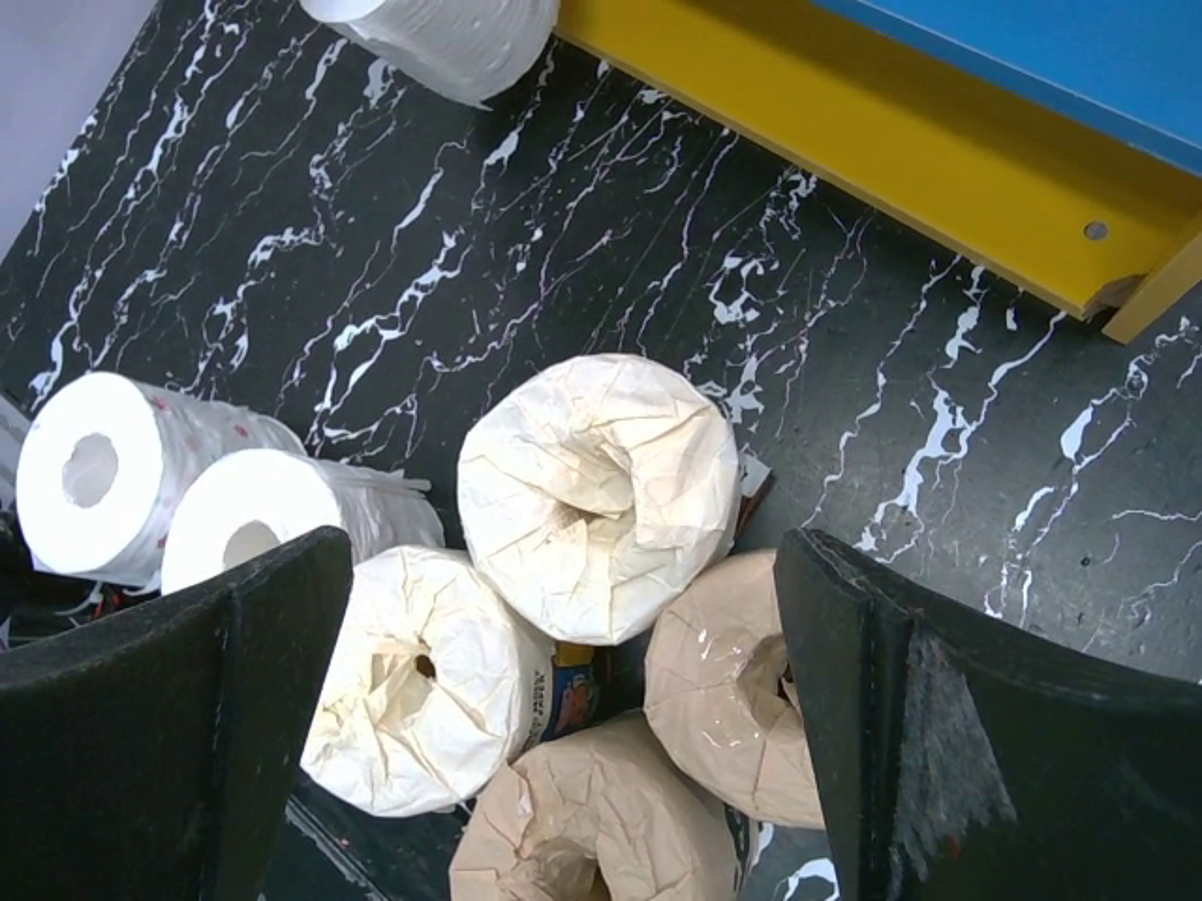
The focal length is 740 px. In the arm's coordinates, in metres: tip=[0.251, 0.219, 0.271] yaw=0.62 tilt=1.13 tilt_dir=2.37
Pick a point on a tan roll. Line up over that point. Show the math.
Tan roll: at (720, 714)
Where the gripper would land: (700, 578)
Error right in the image ≈ 0.005 m
Error up in the image ≈ -0.048 m
Image right, in the arm's axes = (cos(yaw), sin(yaw)) = (cos(0.62), sin(0.62)) = (0.814, 0.581)
Image up, in the arm's axes = (-sin(yaw), cos(yaw)) = (-0.581, 0.814)
Move = error right × image right + error up × image up = 0.005 × (0.814, 0.581) + (-0.048) × (-0.581, 0.814) = (0.032, -0.036) m
New position = tip + move = (0.251, 0.219) + (0.032, -0.036) = (0.283, 0.183) m
Distance to move = √(0.032² + (-0.036)²) = 0.048 m
Lined up to begin with (within 0.02 m)? 0.048 ≥ 0.02, so no
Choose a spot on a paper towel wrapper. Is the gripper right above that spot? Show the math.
Paper towel wrapper: at (598, 477)
Where the gripper would land: (700, 578)
Error right in the image ≈ -0.043 m
Error up in the image ≈ 0.043 m
Image right, in the arm's axes = (cos(yaw), sin(yaw)) = (cos(0.62), sin(0.62)) = (0.814, 0.581)
Image up, in the arm's axes = (-sin(yaw), cos(yaw)) = (-0.581, 0.814)
Move = error right × image right + error up × image up = -0.043 × (0.814, 0.581) + 0.043 × (-0.581, 0.814) = (-0.060, 0.010) m
New position = tip + move = (0.251, 0.219) + (-0.060, 0.010) = (0.191, 0.229) m
Distance to move = √((-0.060)² + 0.010²) = 0.061 m
Lined up (within 0.02 m)? 0.061 ≥ 0.02, so no
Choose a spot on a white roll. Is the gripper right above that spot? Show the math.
White roll: at (256, 498)
Where the gripper would land: (700, 578)
Error right in the image ≈ -0.224 m
Error up in the image ≈ 0.044 m
Image right, in the arm's axes = (cos(yaw), sin(yaw)) = (cos(0.62), sin(0.62)) = (0.814, 0.581)
Image up, in the arm's axes = (-sin(yaw), cos(yaw)) = (-0.581, 0.814)
Move = error right × image right + error up × image up = -0.224 × (0.814, 0.581) + 0.044 × (-0.581, 0.814) = (-0.208, -0.094) m
New position = tip + move = (0.251, 0.219) + (-0.208, -0.094) = (0.043, 0.125) m
Distance to move = √((-0.208)² + (-0.094)²) = 0.228 m
Lined up (within 0.02 m)? 0.228 ≥ 0.02, so no
